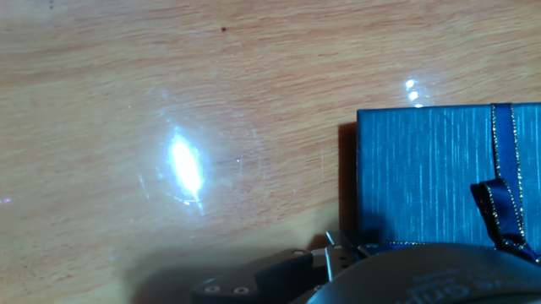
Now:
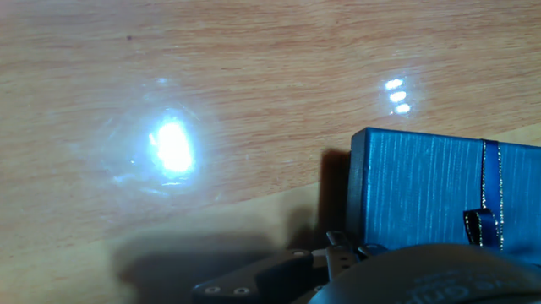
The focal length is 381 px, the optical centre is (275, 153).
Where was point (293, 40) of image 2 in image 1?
[389, 20]
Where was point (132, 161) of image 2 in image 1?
[238, 160]
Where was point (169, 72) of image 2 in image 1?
[266, 62]
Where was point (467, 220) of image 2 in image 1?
moved
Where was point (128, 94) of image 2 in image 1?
[227, 88]
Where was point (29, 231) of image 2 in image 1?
[140, 242]
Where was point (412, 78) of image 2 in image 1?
[515, 52]
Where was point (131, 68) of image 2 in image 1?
[228, 61]
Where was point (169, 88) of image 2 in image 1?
[268, 79]
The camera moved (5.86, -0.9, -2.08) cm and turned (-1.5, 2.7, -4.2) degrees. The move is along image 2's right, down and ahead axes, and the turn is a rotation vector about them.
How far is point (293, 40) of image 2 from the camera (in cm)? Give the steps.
Same point in image 1: (389, 20)
Lens distortion: small
Corrected for the turn = (389, 20) rotated by (1.5, -2.7, 4.2) degrees = (380, 19)
Disparity in x = 380 − 293 = 87 px
Pixels from centre = 380 − 275 = 105 px
Depth = (focal length × move right − pixels from centre × move ahead) ÷ disparity = (381 × 5.86 − 105 × (-2.08)) ÷ 87 = (2232.66 − (-218.4)) ÷ 87 = 2451.06 ÷ 87 = 28.2 cm
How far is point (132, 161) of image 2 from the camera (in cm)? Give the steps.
Same point in image 1: (238, 160)
Lens distortion: small
Corrected for the turn = (238, 160) rotated by (1.5, -2.7, 4.2) degrees = (220, 147)
Disparity in x = 220 − 132 = 88 px
Pixels from centre = 220 − 275 = -55 px
Depth = (focal length × move right − pixels from centre × move ahead) ÷ disparity = (381 × 5.86 − (-55) × (-2.08)) ÷ 88 = (2232.66 − 114.4) ÷ 88 = 2118.26 ÷ 88 = 24.1 cm
